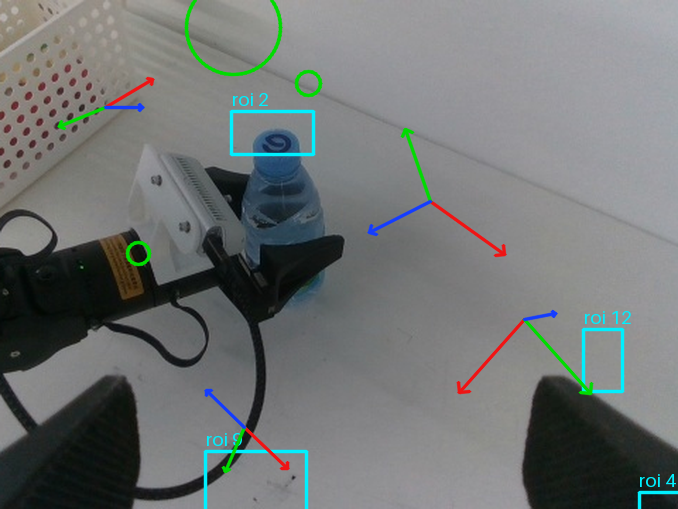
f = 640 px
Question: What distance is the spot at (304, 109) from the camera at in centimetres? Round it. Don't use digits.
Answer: sixty-nine centimetres

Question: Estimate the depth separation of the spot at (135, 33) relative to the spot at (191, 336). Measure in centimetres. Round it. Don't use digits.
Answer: twenty-five centimetres

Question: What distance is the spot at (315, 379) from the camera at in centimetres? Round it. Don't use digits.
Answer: fifty centimetres

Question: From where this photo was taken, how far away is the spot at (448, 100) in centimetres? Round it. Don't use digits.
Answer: sixty-two centimetres

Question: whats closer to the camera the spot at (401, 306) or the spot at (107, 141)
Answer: the spot at (401, 306)

